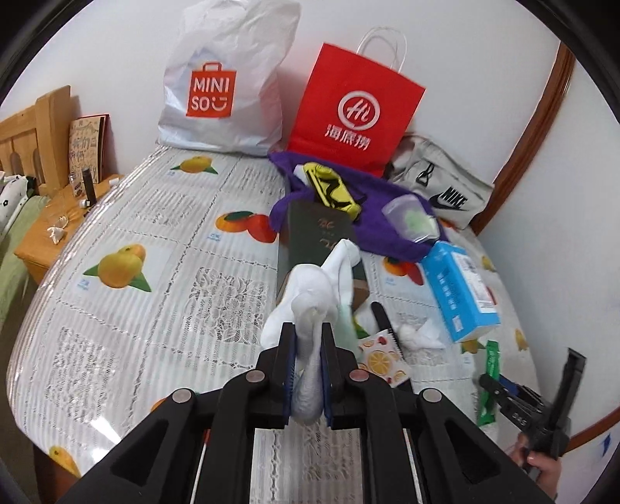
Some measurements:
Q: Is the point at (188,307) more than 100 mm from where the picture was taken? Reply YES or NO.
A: YES
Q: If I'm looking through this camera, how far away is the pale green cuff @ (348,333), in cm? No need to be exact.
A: 15 cm
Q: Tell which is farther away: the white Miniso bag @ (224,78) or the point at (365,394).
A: The white Miniso bag @ (224,78)
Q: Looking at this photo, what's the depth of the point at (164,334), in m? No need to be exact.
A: 0.18 m
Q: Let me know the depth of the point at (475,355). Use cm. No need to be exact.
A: 29 cm
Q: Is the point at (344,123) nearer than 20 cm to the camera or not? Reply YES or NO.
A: NO
